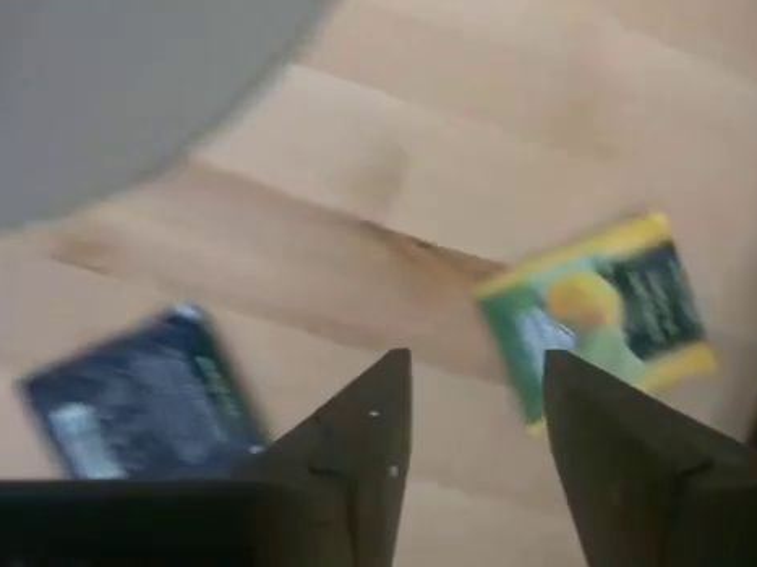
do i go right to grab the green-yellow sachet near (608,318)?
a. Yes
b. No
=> a.
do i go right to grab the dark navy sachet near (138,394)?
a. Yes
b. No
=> b.
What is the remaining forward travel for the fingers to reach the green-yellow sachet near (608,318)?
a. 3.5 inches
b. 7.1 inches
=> a.
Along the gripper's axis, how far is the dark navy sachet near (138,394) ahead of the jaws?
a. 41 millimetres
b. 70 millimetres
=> b.
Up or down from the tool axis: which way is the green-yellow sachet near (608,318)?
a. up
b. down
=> b.
